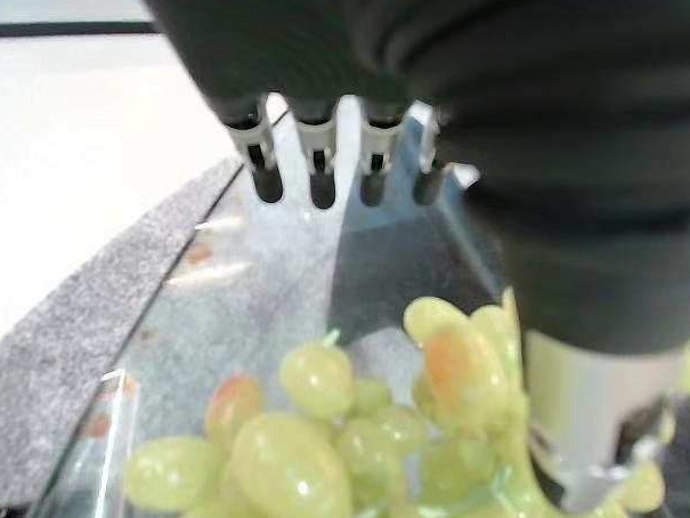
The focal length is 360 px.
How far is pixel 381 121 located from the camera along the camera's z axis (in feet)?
0.39

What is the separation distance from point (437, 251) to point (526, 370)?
0.18 metres

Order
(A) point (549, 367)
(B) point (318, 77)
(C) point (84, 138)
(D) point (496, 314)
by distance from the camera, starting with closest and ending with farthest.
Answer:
(A) point (549, 367)
(B) point (318, 77)
(D) point (496, 314)
(C) point (84, 138)

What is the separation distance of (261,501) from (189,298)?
0.15m

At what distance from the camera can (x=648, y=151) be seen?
0.127 feet

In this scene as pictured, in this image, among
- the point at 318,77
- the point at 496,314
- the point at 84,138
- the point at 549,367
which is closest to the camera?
the point at 549,367

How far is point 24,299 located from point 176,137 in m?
0.44

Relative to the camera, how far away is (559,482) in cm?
7.0

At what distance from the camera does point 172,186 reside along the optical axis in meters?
0.73

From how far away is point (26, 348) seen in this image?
49.8 centimetres

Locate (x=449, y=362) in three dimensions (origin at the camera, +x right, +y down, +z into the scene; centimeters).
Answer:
(3.6, 3.6, 11.9)

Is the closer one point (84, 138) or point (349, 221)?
point (349, 221)

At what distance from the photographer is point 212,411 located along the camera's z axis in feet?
0.42

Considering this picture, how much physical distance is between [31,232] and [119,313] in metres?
0.24

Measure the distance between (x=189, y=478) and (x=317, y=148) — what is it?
0.12 m

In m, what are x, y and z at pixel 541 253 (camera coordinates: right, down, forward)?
(0.028, -0.001, 0.049)

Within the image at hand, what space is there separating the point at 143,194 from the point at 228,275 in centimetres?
59.8

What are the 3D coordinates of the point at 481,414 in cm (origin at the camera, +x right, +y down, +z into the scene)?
(4.3, 4.9, 10.8)

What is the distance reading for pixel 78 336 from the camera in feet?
1.71

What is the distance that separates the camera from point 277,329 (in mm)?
200

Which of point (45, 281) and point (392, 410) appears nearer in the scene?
point (392, 410)

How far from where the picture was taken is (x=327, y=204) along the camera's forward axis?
17.5 centimetres

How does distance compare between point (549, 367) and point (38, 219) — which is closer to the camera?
point (549, 367)
